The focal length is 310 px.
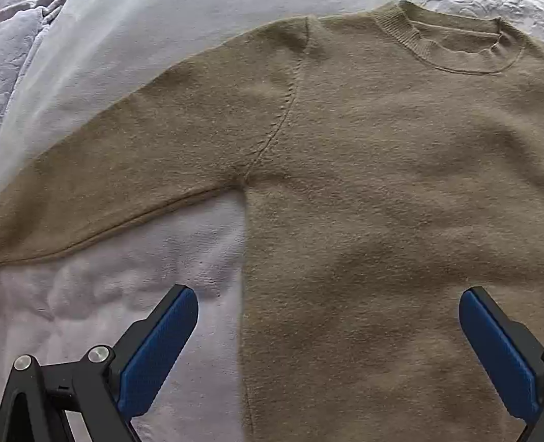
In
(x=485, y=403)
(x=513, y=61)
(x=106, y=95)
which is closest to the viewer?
(x=485, y=403)

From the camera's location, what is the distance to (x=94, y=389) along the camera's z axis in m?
0.06

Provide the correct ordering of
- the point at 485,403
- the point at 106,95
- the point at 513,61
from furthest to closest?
the point at 106,95 > the point at 513,61 > the point at 485,403

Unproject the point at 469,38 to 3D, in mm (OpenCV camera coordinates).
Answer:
(206, -196, 245)

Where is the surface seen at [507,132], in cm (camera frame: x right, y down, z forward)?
(21.3, -7.9, 21.9)

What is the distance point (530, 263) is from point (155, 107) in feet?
1.25

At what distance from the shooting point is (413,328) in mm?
216

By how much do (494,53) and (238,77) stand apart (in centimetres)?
27.1

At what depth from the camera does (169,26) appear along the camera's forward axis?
0.977 feet

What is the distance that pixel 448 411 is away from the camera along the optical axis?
0.639 feet

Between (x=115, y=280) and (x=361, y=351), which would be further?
(x=115, y=280)

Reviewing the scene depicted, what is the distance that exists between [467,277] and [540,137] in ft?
0.53

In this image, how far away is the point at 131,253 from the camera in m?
0.27

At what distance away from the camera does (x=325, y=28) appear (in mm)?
273

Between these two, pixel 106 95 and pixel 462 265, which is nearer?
pixel 462 265

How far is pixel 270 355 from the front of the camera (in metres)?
0.23

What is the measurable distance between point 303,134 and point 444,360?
22.3 cm

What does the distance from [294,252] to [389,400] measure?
14.3 cm

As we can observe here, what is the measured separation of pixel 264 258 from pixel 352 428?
0.518 ft

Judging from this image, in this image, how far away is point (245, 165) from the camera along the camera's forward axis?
26.0 cm

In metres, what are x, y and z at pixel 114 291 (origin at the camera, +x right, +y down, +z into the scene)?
(-0.150, 0.067, 0.264)

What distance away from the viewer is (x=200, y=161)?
267mm

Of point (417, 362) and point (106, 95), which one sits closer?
point (417, 362)
